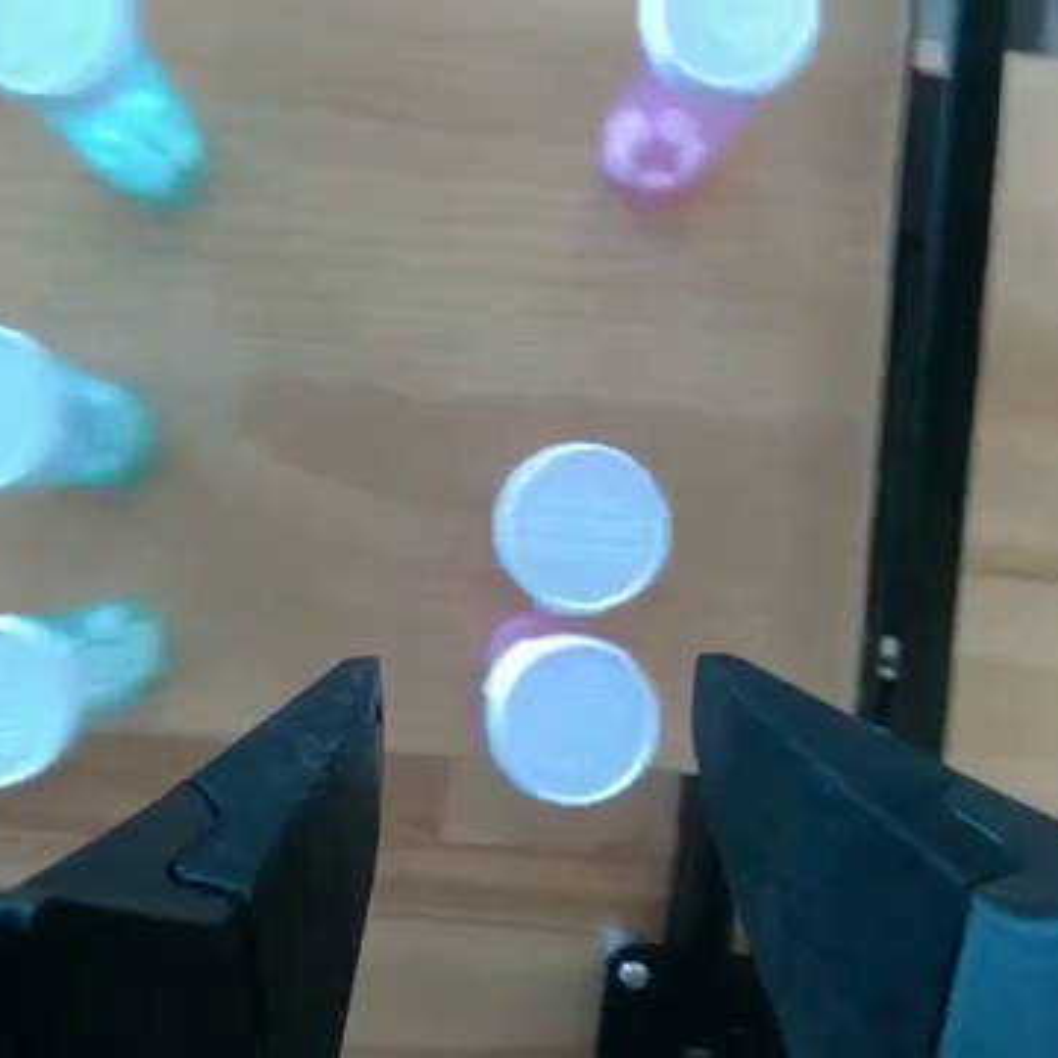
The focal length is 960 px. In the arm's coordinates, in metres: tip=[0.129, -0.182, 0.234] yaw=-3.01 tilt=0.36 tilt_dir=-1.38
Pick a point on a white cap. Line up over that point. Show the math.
White cap: at (571, 700)
Where the gripper would land: (536, 650)
Offset right in the image ≈ 0.006 m
Offset up in the image ≈ -0.008 m
Image right, in the arm's axes = (cos(yaw), sin(yaw)) = (cos(-3.01), sin(-3.01)) = (-0.991, -0.131)
Image up, in the arm's axes = (-sin(yaw), cos(yaw)) = (0.131, -0.991)
Move = offset right × image right + offset up × image up = 0.006 × (-0.991, -0.131) + (-0.008) × (0.131, -0.991) = (-0.007, 0.007) m
Target = tip + move = (0.129, -0.182) + (-0.007, 0.007) = (0.122, -0.175) m
Distance to move = √((-0.007)² + 0.007²) = 0.010 m
Lined up already (within 0.02 m)? 0.010 < 0.02, so yes
